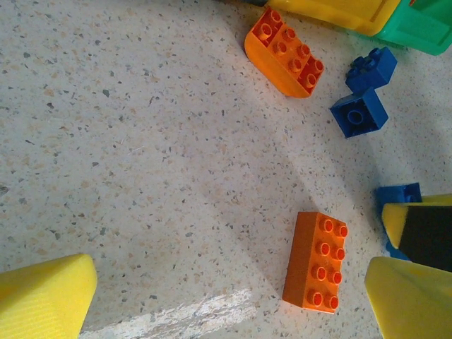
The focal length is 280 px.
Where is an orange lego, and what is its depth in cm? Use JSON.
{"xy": [318, 253], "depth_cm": 18.5}
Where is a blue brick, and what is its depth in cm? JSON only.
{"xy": [372, 70], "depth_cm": 23.6}
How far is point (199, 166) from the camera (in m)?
0.17
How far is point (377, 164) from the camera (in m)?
0.27
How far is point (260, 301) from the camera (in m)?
0.18
